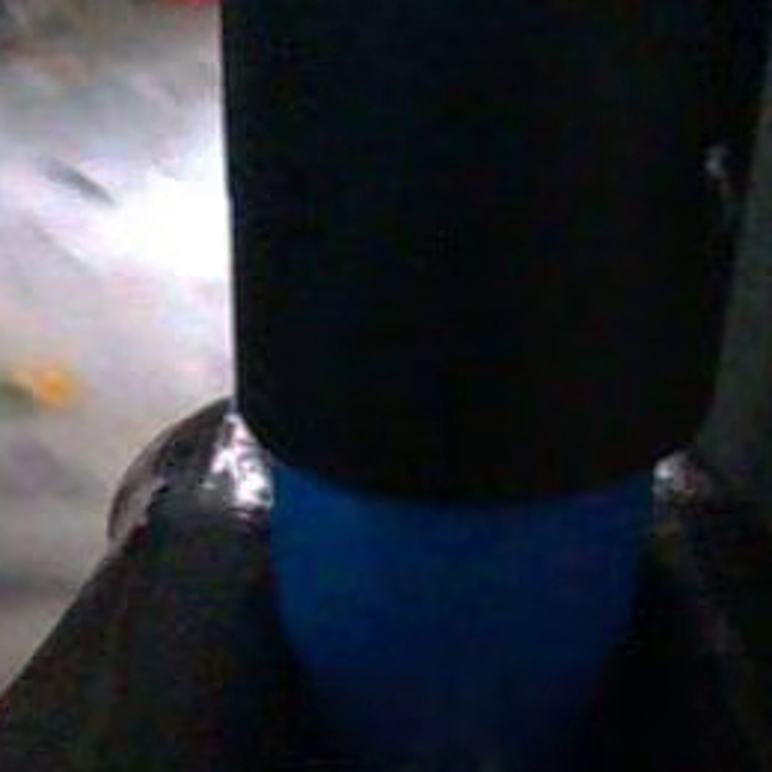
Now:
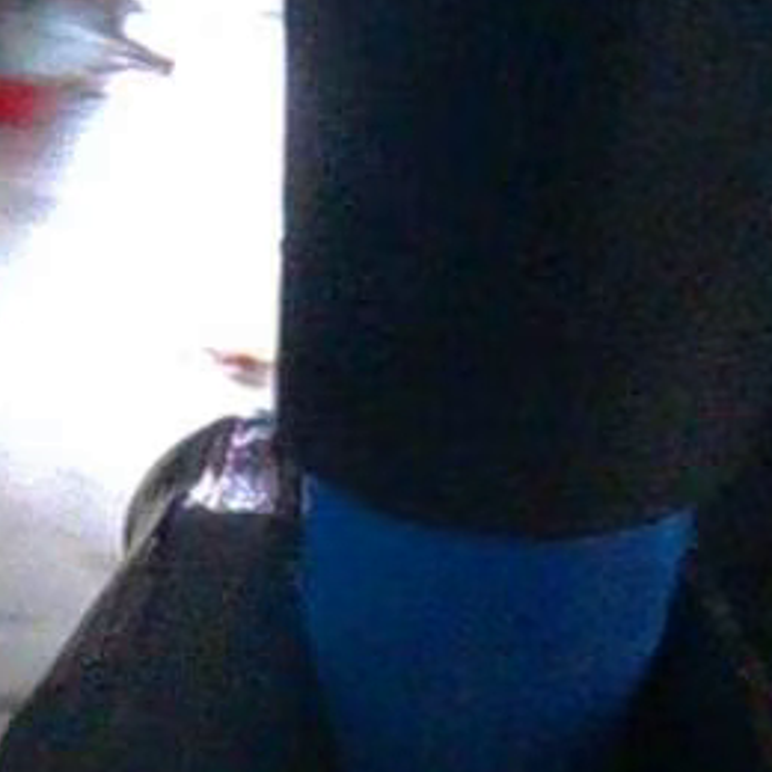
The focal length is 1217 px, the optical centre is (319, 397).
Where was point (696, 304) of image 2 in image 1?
on the gripper
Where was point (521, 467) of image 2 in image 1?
on the gripper
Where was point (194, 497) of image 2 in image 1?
on the gripper
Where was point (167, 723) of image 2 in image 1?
on the gripper
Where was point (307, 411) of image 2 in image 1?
on the gripper
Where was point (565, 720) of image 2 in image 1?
on the gripper
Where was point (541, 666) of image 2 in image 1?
on the gripper
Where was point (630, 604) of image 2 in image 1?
on the gripper
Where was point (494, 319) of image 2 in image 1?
on the gripper
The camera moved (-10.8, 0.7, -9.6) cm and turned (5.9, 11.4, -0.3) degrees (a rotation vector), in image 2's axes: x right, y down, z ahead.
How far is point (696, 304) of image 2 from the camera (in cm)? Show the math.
Match in image 1: it moves with the camera, so can't triangulate
Depth ≈ 5.6 cm
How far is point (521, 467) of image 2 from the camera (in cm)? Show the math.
Match in image 1: it moves with the camera, so can't triangulate
Depth ≈ 5.7 cm
